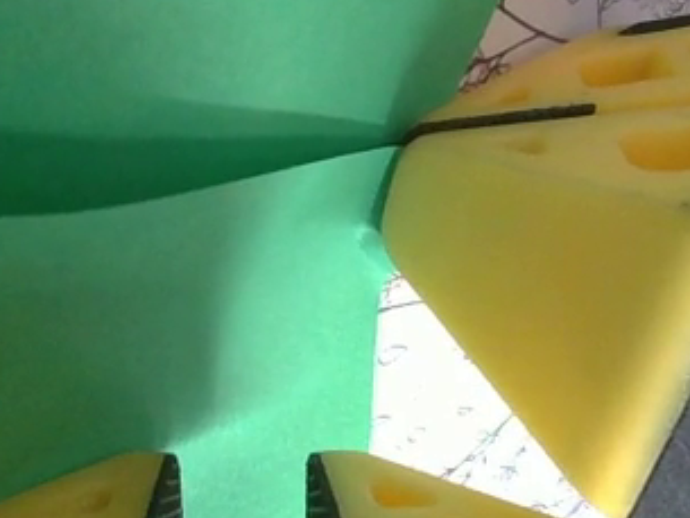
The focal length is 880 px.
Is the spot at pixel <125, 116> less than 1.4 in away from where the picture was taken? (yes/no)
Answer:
No.
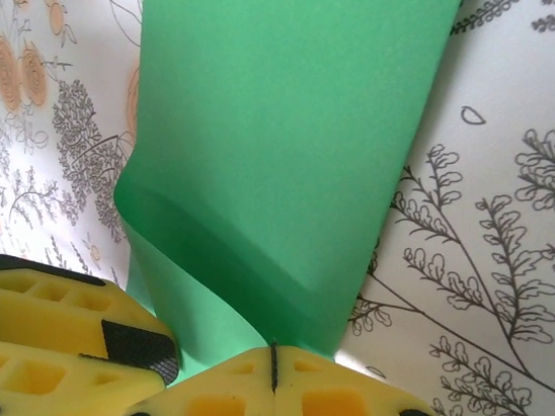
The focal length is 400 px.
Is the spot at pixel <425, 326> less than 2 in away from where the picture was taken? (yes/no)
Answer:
No.
